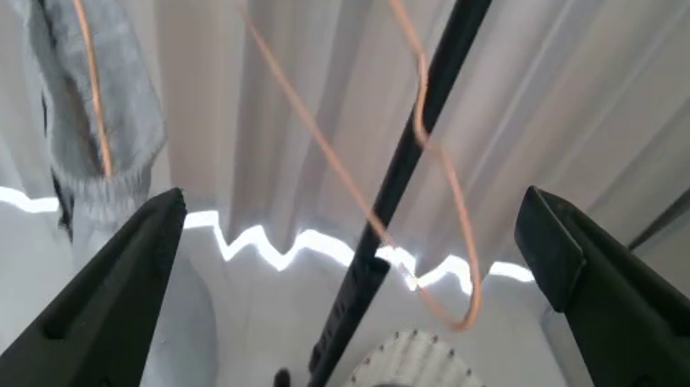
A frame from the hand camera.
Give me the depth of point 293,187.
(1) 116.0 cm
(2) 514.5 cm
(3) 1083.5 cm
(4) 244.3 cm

(1) 116.0 cm

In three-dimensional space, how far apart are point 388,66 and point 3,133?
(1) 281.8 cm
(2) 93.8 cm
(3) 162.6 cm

(2) 93.8 cm

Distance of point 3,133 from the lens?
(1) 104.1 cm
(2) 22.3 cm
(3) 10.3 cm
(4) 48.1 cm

(1) 104.1 cm

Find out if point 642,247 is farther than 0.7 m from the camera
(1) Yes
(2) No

(1) Yes

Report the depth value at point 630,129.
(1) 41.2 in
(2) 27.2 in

(1) 41.2 in

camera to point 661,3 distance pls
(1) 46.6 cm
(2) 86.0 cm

(2) 86.0 cm

